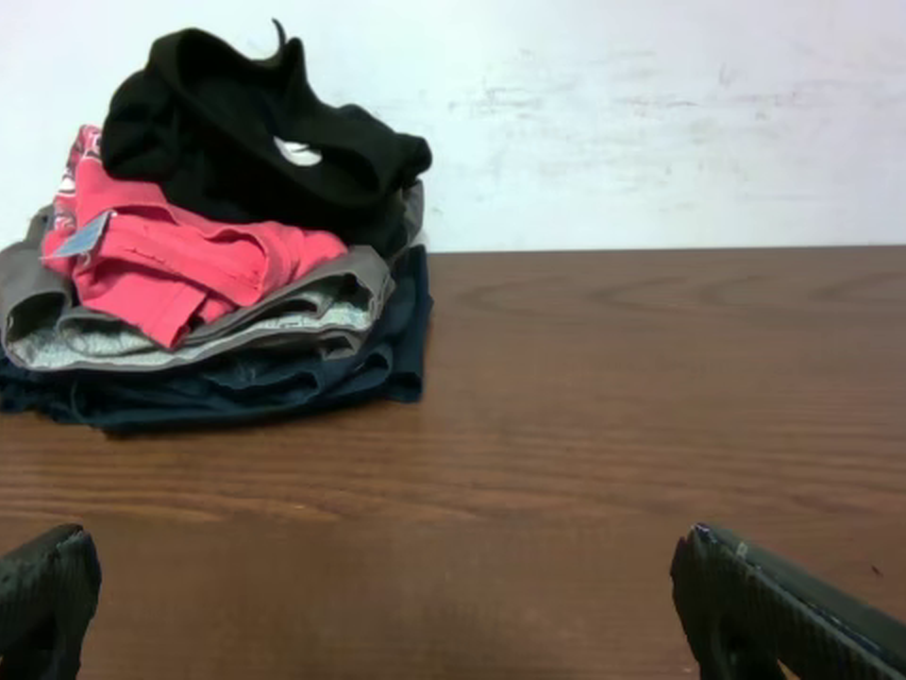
How far ahead of your fingertips is the navy garment at (248, 386), counting only the way the gripper faces?
[1] 235 millimetres
[2] 351 millimetres
[1]
How far ahead of your fingertips is the black fabric at (202, 106), counting only the way the gripper faces?
[1] 154 millimetres
[2] 280 millimetres
[2]
Give the up/down error between the gripper's forward axis and the black fabric at (202, 106), measured in the wrist camera view.
[1] 40 millimetres down
[2] 40 millimetres up
[2]
